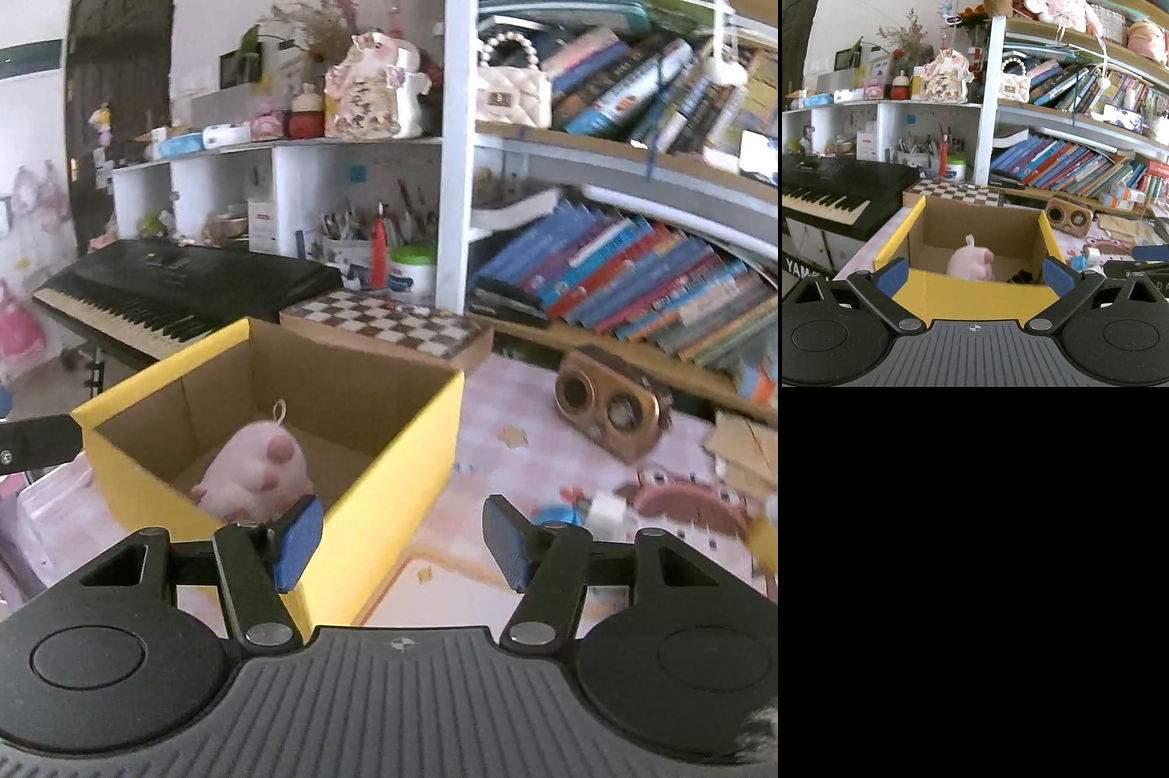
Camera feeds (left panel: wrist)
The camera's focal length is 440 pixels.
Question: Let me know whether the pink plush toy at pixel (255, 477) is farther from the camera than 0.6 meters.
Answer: nope

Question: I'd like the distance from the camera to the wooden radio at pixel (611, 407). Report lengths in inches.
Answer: approx. 16.8 inches

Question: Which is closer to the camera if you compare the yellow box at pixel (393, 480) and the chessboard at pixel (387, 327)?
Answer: the yellow box

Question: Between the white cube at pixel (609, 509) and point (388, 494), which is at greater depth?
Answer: the white cube at pixel (609, 509)

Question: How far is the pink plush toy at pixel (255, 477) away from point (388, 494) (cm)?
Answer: approx. 10.9 centimeters

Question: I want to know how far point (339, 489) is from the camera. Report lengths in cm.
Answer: approx. 39.7 centimeters

